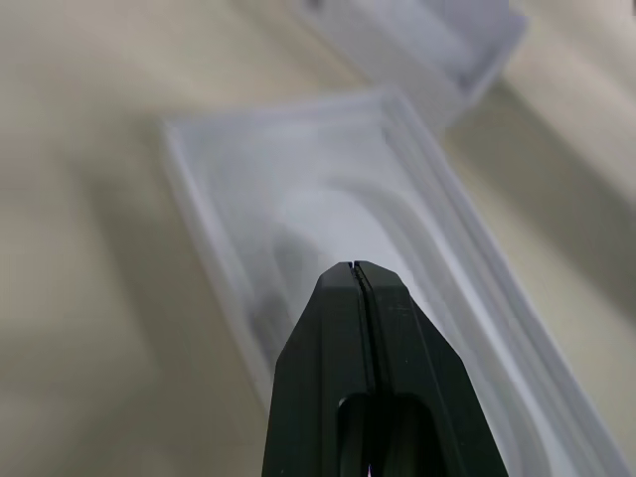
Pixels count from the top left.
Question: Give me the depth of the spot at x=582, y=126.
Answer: 237 mm

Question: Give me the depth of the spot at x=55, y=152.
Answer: 107 mm

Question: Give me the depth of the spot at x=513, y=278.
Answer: 144 mm

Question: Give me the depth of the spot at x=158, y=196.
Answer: 111 mm

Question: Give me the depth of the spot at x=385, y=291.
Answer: 75 mm

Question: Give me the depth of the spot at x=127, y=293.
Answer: 100 mm

